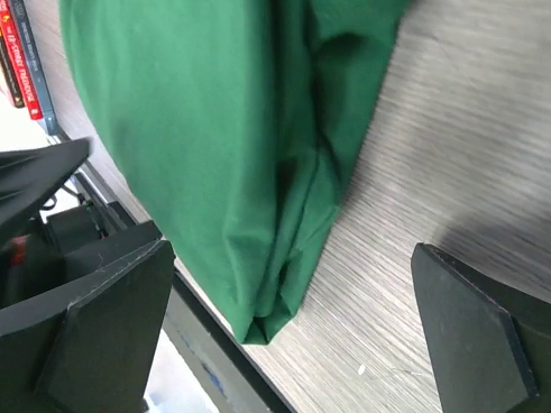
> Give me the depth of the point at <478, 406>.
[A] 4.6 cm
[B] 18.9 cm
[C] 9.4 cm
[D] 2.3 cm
[C]
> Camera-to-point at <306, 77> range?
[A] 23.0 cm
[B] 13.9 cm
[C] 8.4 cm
[B]
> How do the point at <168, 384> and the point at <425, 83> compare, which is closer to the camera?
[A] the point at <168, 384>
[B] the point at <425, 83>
[B]
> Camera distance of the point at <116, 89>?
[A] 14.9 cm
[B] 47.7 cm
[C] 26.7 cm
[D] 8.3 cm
[C]
